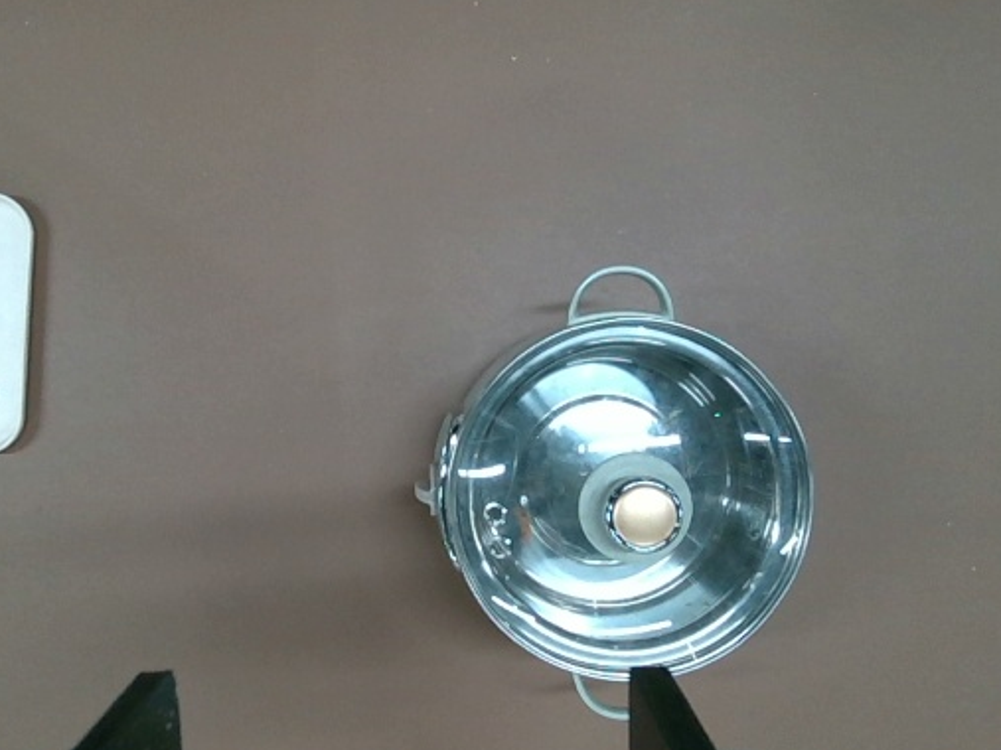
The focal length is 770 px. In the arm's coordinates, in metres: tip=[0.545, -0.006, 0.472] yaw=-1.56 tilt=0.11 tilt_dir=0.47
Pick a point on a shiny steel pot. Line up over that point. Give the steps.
Shiny steel pot: at (618, 494)
Spot straight below the gripper: (462, 483)
Error right in the picture ~ 0.097 m
Error up in the picture ~ 0.000 m
Picture right, in the arm's axes = (cos(yaw), sin(yaw)) = (cos(-1.56), sin(-1.56)) = (0.011, -1.000)
Picture up, in the arm's axes = (-sin(yaw), cos(yaw)) = (1.000, 0.011)
Move = error right * picture right + error up * picture up = 0.097 * (0.011, -1.000) + 0.000 * (1.000, 0.011) = (0.001, -0.097) m
Goal = tip + move = (0.545, -0.006) + (0.001, -0.097) = (0.546, -0.103) m
Length of the move = sqrt(0.001**2 + (-0.097)**2) = 0.097 m
Lined up before the move (within 0.02 m)? 0.097 >= 0.02, so no
